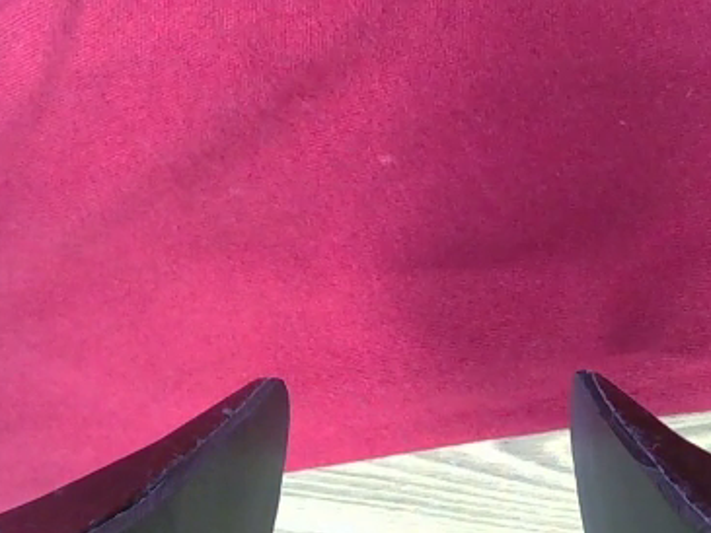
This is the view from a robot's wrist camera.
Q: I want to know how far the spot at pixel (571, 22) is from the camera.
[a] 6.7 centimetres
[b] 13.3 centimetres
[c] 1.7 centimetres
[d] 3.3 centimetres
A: b
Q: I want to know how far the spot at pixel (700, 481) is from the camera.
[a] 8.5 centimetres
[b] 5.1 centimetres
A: a
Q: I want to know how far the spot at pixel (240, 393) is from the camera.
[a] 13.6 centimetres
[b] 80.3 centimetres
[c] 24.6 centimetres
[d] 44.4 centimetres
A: a
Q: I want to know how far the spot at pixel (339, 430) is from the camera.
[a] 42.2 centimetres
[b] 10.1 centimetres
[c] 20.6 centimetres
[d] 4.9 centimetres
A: c
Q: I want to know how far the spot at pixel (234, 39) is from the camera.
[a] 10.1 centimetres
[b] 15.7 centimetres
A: b
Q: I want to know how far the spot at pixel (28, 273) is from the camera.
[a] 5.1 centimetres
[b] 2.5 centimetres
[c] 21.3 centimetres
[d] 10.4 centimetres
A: c
